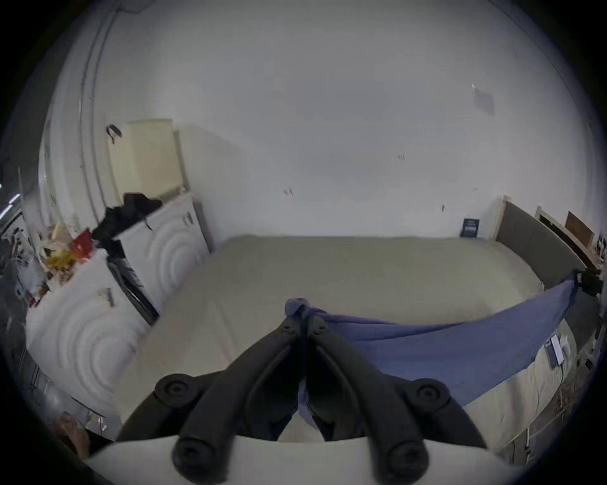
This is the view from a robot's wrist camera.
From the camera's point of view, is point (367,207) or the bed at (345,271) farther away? point (367,207)
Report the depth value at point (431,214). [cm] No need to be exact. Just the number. 96
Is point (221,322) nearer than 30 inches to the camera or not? yes
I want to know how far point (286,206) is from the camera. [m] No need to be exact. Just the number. 1.06
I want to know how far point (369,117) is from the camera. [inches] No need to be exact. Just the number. 30
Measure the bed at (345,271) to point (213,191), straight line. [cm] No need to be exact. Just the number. 95
